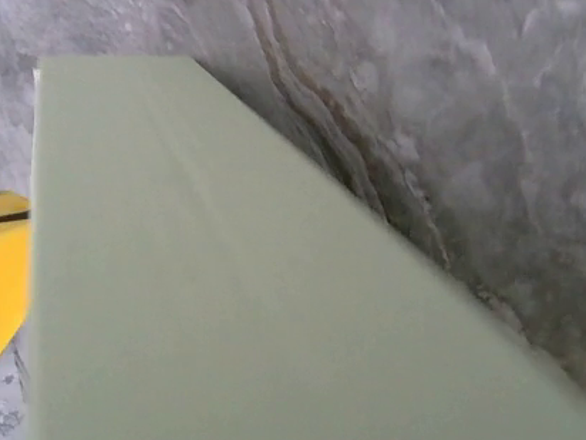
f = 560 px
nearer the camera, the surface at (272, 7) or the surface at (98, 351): The surface at (98, 351)
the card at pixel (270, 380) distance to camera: 61 millimetres
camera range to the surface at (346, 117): 111 millimetres
